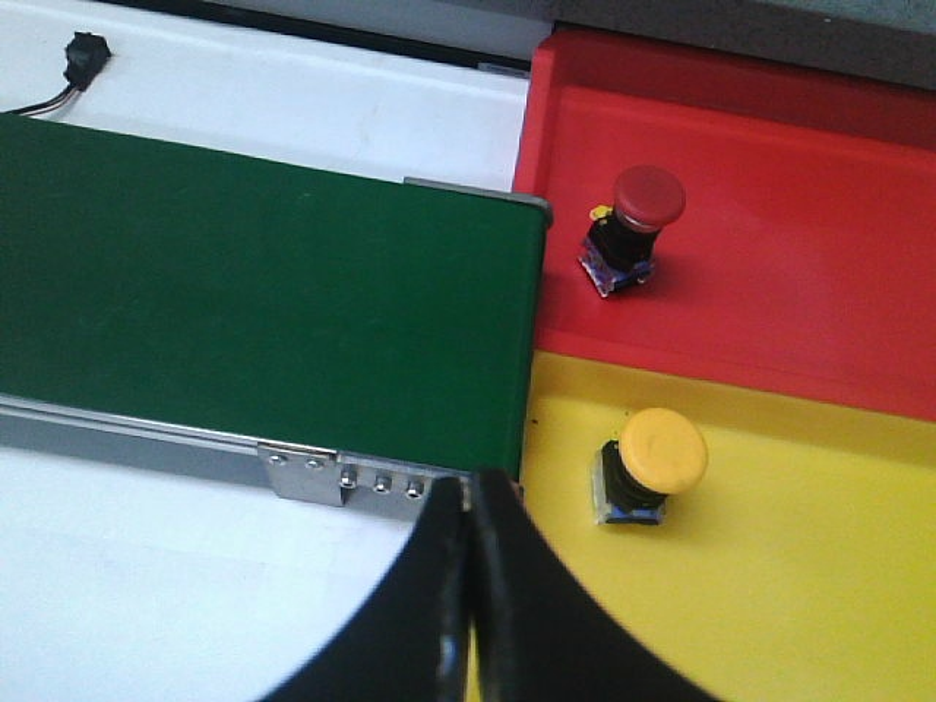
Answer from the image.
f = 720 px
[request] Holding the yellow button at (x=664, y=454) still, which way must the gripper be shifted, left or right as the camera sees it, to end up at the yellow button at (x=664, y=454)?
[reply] right
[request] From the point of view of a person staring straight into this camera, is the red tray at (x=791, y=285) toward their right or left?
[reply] left
